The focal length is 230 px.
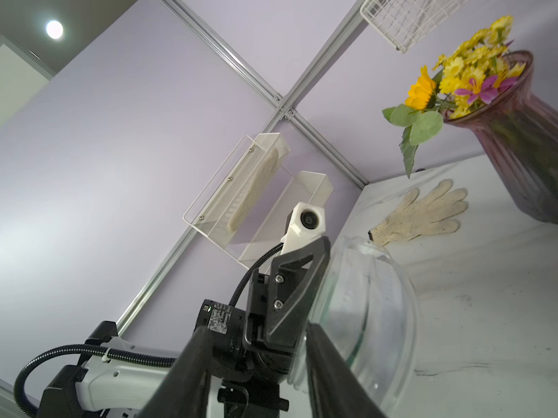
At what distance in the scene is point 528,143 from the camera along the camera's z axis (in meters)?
0.32

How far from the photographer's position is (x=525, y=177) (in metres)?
0.35

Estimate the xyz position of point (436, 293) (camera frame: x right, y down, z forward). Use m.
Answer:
(0.271, 0.137, 0.441)

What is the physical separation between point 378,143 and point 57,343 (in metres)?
1.00

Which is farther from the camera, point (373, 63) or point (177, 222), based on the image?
point (177, 222)

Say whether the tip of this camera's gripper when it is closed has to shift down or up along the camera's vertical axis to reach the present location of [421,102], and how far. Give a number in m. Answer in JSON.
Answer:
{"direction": "up", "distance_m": 0.183}

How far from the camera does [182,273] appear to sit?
2.153ft

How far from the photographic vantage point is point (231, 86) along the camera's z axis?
0.75m

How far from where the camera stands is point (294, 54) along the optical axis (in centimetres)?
62.6

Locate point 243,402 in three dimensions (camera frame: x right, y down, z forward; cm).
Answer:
(-3.8, 19.2, 25.0)

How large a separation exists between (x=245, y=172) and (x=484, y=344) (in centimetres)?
59.8

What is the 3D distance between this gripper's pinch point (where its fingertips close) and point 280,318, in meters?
0.08

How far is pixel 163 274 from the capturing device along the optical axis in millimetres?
623

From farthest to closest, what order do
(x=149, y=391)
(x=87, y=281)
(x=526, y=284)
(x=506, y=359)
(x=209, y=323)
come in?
(x=87, y=281)
(x=526, y=284)
(x=506, y=359)
(x=149, y=391)
(x=209, y=323)

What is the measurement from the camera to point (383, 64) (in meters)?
0.54

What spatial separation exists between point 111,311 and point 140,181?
0.34 m

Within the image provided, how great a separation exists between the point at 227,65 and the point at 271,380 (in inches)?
31.80

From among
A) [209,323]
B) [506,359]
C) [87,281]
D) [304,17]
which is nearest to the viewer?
[209,323]

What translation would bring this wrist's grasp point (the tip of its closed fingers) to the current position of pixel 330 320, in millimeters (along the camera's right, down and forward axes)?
(36, 7, 34)

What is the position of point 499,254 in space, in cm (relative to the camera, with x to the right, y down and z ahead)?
(34.0, 6.5, 40.3)

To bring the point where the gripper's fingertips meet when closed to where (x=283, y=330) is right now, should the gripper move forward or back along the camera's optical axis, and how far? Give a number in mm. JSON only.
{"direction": "forward", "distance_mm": 75}

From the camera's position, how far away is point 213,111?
725mm

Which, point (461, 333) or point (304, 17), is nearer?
point (461, 333)

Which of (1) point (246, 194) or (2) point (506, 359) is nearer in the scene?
(2) point (506, 359)

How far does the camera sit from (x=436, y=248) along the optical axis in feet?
1.63

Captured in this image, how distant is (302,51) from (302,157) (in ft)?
1.02

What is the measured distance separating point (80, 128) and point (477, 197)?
0.95 m
